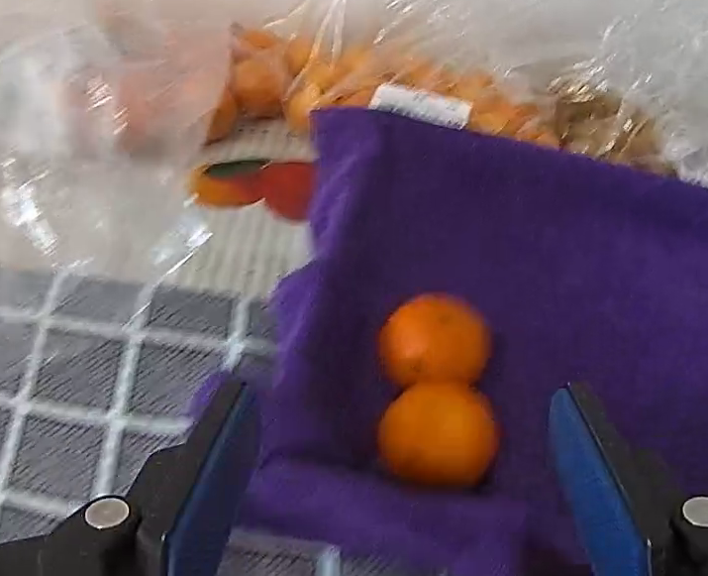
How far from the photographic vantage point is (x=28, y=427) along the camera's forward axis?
213 millimetres

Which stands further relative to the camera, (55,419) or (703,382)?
(703,382)

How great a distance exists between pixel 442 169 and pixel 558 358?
0.11 meters

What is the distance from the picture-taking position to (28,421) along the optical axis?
214 millimetres

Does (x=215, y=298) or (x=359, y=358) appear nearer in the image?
(x=359, y=358)

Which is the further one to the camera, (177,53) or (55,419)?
(177,53)

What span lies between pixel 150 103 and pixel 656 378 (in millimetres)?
273

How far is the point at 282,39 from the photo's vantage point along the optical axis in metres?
0.35

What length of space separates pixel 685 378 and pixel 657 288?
0.187 feet

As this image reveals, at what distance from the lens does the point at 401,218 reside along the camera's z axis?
0.937 ft

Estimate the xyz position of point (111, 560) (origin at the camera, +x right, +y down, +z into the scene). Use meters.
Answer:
(-0.032, 0.036, 0.069)

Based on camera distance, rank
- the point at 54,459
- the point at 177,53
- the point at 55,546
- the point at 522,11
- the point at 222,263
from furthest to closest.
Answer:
1. the point at 522,11
2. the point at 177,53
3. the point at 222,263
4. the point at 54,459
5. the point at 55,546

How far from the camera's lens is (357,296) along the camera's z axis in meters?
0.24

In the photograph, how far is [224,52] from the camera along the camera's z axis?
1.038 feet

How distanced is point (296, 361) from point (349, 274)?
5.3cm

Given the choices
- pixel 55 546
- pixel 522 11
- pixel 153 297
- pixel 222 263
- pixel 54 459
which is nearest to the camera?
pixel 55 546

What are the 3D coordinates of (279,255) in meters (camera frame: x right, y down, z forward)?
(-0.036, -0.015, 0.292)

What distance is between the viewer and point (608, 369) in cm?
25.2

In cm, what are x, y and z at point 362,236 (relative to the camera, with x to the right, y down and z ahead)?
(0.4, -2.2, 26.0)

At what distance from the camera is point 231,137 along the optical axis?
355 millimetres

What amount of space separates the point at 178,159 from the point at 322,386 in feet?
0.40

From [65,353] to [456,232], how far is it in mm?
191

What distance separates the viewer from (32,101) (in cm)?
26.6
